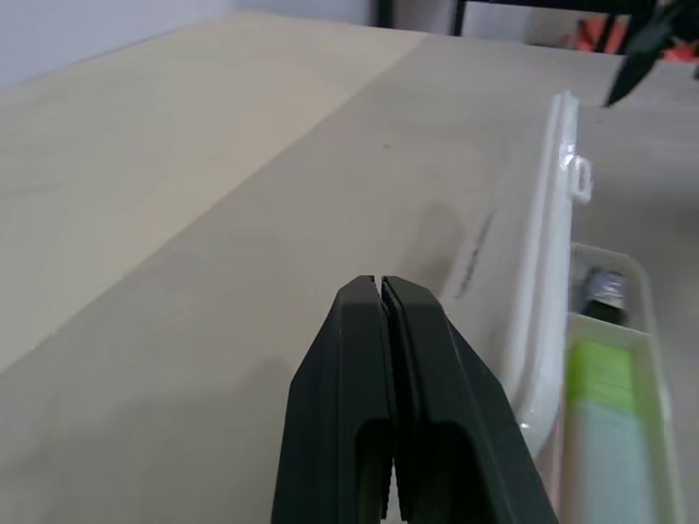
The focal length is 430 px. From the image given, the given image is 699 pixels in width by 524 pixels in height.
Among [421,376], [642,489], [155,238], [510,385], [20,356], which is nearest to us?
[421,376]

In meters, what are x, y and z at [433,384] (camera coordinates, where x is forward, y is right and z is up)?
(0.061, 0.012, -0.017)

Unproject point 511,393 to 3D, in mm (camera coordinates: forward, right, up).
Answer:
(88, 33, -27)

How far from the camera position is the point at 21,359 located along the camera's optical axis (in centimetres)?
18.8

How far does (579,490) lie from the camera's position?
5.43 inches

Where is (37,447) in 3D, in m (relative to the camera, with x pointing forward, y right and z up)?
(0.157, -0.115, -0.068)

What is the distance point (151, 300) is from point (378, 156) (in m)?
0.19

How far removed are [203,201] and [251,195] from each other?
32mm

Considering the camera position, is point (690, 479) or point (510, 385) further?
point (690, 479)

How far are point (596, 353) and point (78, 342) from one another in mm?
231

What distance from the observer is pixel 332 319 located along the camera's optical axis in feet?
0.25

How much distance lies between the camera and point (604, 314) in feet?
0.65

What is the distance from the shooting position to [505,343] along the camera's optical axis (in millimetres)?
99

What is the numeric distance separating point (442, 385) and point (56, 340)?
20.3cm

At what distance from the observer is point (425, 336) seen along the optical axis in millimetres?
69

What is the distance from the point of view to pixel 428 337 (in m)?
0.07

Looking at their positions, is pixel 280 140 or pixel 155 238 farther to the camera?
pixel 280 140

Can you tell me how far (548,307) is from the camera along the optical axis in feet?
0.34

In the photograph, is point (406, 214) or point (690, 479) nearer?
point (690, 479)

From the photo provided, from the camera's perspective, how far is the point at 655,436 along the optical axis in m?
0.16

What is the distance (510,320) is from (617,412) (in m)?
0.09

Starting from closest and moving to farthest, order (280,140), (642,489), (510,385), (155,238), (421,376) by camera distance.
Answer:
(421,376)
(510,385)
(642,489)
(155,238)
(280,140)

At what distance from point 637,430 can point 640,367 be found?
0.107ft
